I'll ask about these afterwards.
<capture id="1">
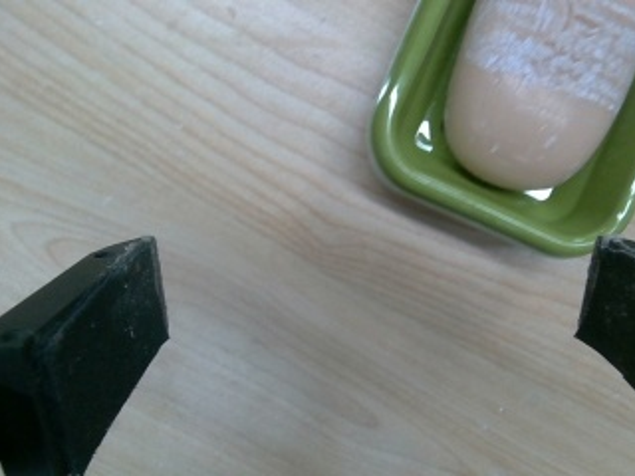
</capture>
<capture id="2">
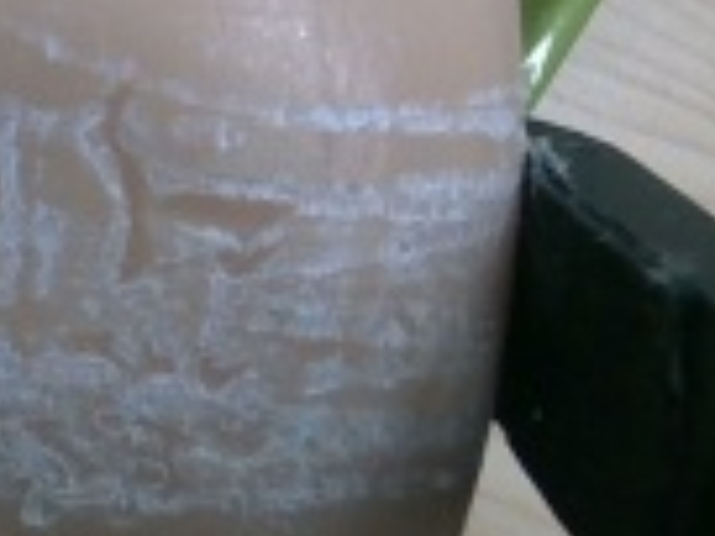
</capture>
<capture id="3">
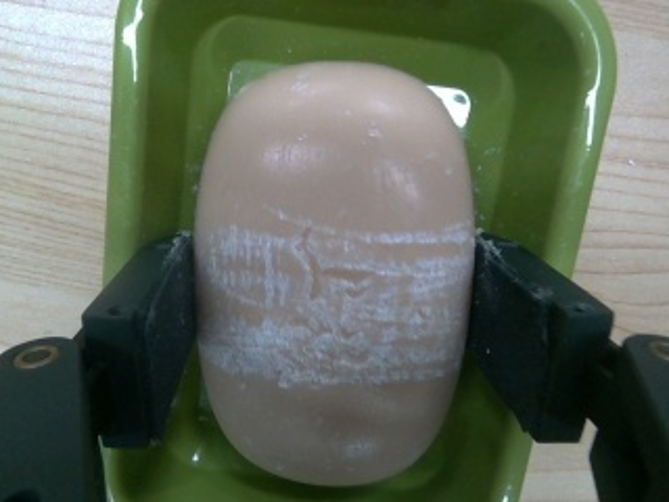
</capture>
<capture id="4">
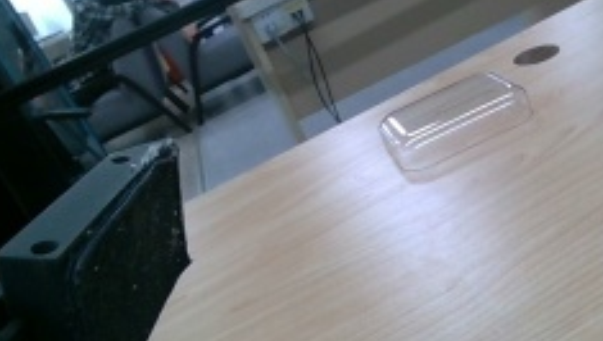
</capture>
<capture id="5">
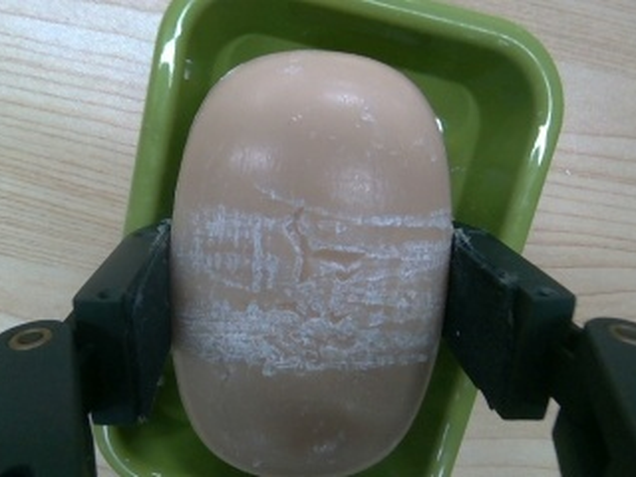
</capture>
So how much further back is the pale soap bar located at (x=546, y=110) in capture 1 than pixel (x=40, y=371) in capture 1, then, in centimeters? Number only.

7.5

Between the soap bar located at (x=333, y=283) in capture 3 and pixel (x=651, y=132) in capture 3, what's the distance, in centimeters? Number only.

10.5

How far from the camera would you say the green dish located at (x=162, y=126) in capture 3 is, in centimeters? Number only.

8.2

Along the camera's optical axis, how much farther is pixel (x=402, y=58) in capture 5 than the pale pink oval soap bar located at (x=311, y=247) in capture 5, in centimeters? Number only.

4.2

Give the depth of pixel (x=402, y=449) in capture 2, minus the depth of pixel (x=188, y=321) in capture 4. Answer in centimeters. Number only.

-35.7

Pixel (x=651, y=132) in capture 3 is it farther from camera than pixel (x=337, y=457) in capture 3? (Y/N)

Y

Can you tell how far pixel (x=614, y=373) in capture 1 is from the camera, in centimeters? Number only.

17.8

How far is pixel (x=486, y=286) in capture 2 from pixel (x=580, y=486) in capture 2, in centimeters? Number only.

1.6

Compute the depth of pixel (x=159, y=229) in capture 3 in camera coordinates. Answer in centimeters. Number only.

8.9

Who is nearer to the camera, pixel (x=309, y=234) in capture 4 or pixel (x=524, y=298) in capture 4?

pixel (x=524, y=298) in capture 4

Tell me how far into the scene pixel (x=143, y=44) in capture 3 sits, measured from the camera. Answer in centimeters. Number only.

7.5

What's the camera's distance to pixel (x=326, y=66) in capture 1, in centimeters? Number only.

17.1

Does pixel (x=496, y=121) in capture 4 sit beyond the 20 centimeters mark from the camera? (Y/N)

Y

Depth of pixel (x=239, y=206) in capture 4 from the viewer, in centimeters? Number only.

59.9

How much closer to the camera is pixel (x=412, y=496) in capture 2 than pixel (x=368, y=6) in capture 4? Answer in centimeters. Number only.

149.8

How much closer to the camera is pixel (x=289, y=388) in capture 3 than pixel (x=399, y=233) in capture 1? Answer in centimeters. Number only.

9.4

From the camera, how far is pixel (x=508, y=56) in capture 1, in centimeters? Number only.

13.3

